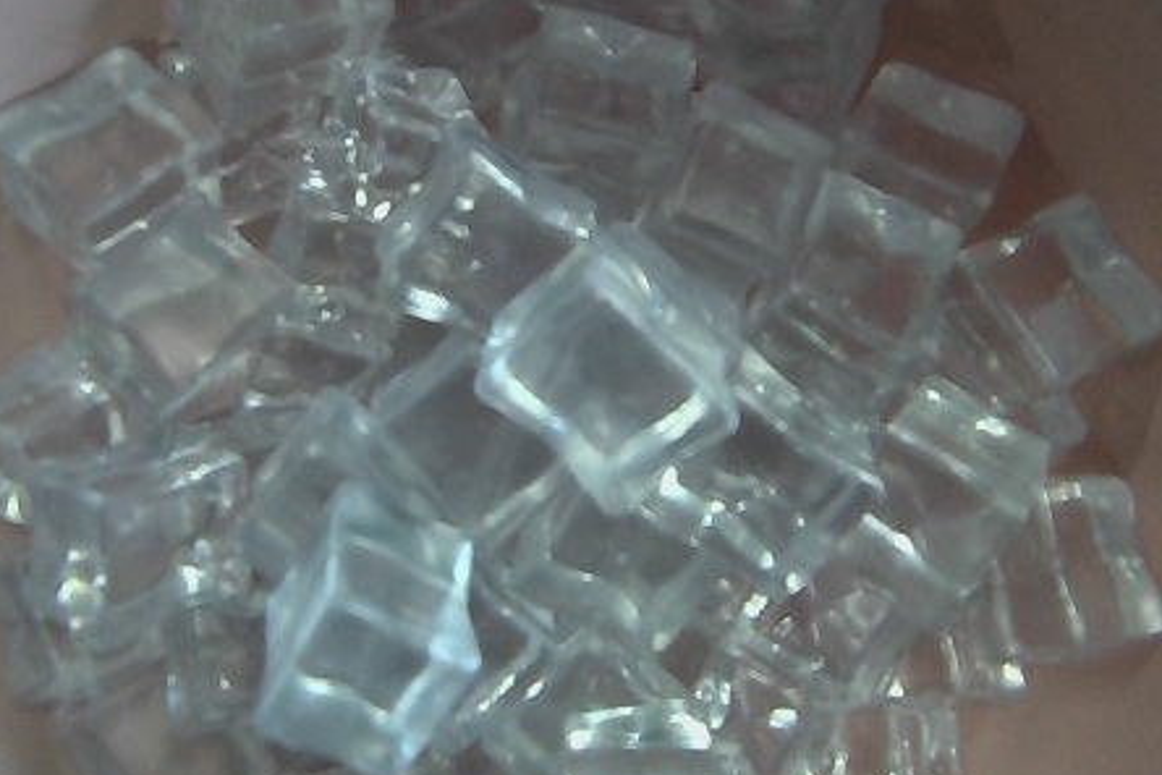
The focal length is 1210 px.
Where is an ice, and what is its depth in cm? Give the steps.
Location: (98, 153)
Opposite edges: (8, 206), (189, 94)
Span in the image = √((189 − 8)² + (206 − 94)²) = 213 px
Real span ≈ 2.9 cm
Depth = focal length × real span / span in the image = 1210 × 2.9 / 213 = 16.5 cm
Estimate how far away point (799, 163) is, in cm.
16.8
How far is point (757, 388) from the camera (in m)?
0.17
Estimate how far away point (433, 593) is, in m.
0.15
